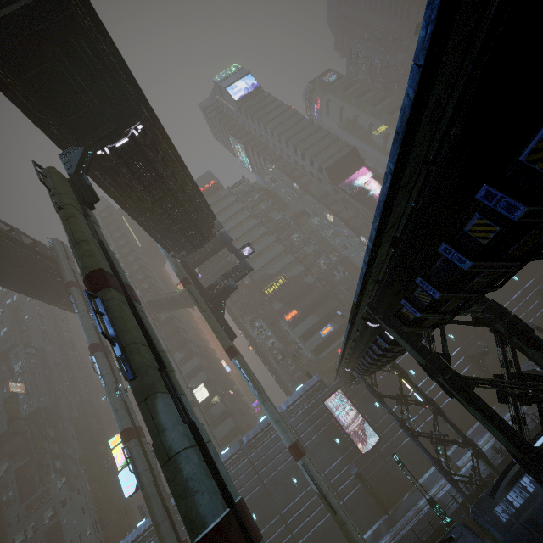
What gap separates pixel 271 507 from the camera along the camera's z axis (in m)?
28.8

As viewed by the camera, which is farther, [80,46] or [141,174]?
[141,174]

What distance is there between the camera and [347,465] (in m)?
29.2

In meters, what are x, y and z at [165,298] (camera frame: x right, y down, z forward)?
(-18.71, 4.73, 48.09)

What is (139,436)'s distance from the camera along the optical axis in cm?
2303

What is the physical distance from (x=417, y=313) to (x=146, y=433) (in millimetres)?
84691

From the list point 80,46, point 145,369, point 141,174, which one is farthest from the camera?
point 141,174

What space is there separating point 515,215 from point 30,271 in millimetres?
41652

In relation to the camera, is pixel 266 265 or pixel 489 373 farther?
pixel 266 265

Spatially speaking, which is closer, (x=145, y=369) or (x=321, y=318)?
(x=145, y=369)

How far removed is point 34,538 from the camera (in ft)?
143

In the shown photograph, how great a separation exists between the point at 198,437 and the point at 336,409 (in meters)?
27.7

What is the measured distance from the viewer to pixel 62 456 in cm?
4828

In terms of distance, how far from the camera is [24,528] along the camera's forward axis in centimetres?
4456

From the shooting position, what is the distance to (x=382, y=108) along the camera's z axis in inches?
3027

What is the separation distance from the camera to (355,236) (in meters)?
55.4

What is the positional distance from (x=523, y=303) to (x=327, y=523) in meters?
33.4

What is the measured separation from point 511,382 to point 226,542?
8423 mm

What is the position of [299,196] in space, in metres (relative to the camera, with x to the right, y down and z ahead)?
(6.55, -17.31, 62.59)

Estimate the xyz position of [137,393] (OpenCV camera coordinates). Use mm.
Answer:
(-3938, 3588, 8000)

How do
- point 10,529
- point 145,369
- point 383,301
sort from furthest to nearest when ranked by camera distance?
point 10,529 → point 145,369 → point 383,301

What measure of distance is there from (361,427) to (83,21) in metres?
39.0

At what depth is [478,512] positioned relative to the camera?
1616 centimetres
